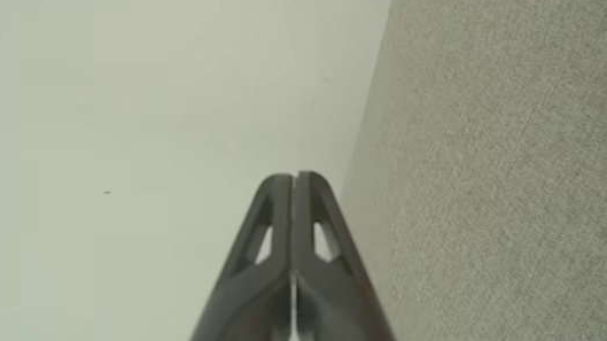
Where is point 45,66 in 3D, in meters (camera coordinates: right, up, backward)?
(-0.224, 0.091, -0.491)

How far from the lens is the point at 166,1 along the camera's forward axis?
480mm

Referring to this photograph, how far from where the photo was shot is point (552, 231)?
8.55 inches

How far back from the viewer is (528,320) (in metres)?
0.23

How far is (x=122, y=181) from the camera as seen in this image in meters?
0.55

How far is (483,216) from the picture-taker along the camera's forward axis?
0.27 meters

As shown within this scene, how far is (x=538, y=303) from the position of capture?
0.22 meters

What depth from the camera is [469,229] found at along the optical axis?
0.28 meters

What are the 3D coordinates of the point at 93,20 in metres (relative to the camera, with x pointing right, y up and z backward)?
(-0.178, 0.128, -0.480)

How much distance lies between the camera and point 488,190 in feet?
0.86

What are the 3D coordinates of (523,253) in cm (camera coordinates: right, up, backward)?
(9.2, -3.5, -23.3)

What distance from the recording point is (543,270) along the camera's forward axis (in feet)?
0.72
